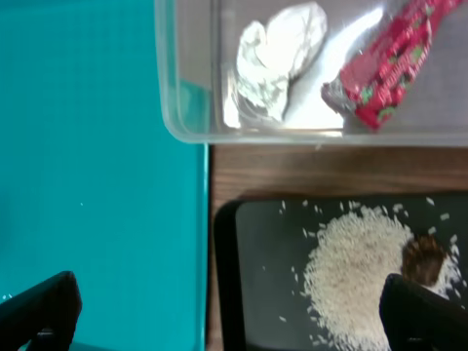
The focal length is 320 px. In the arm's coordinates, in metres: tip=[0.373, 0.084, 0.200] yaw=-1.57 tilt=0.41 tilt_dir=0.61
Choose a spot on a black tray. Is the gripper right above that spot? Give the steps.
Black tray: at (262, 243)
Going straight down, the gripper lands at: (283, 191)
Gap right in the picture ≈ -0.017 m
Gap up in the picture ≈ -0.050 m
Picture right, in the arm's axes = (cos(yaw), sin(yaw)) = (cos(-1.57), sin(-1.57)) = (0.001, -1.000)
Picture up, in the arm's axes = (-sin(yaw), cos(yaw)) = (1.000, 0.001)
Move = gap right × picture right + gap up × picture up = -0.017 × (0.001, -1.000) + (-0.050) × (1.000, 0.001) = (-0.050, 0.017) m
Target = tip + move = (0.373, 0.084) + (-0.050, 0.017) = (0.323, 0.101) m
Length of the move = √((-0.050)² + 0.017²) = 0.053 m
Lined up (within 0.02 m)? 0.053 ≥ 0.02, so no
